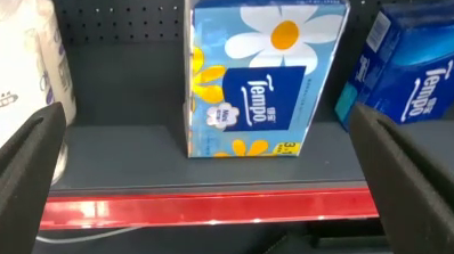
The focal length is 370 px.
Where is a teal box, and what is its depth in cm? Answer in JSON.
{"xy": [266, 19], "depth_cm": 31.3}
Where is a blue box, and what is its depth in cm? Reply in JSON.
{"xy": [434, 39], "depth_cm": 37.4}
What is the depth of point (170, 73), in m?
0.544
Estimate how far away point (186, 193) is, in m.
0.420
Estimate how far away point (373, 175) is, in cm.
10.9
